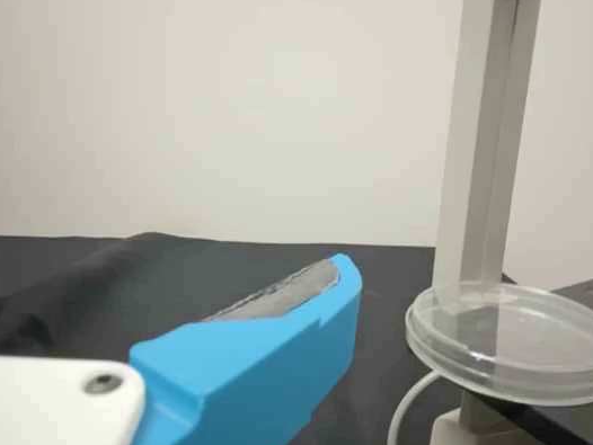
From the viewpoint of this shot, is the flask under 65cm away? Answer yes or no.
The camera can't see the flask from here.
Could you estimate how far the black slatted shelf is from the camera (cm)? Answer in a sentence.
I don't see a black slatted shelf.
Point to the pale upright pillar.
485,127
